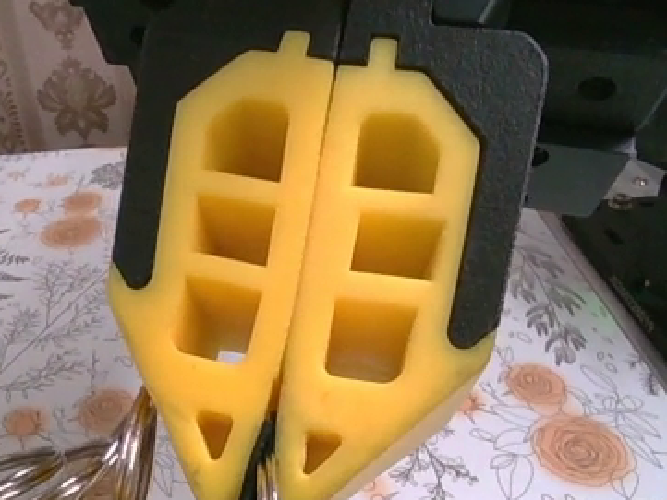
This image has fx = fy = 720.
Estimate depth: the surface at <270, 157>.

10.2 cm

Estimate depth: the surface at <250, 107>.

9.5 cm

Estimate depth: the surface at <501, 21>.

9.9 cm

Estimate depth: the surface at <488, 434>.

32.1 cm

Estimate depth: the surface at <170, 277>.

9.2 cm

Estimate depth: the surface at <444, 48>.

9.3 cm

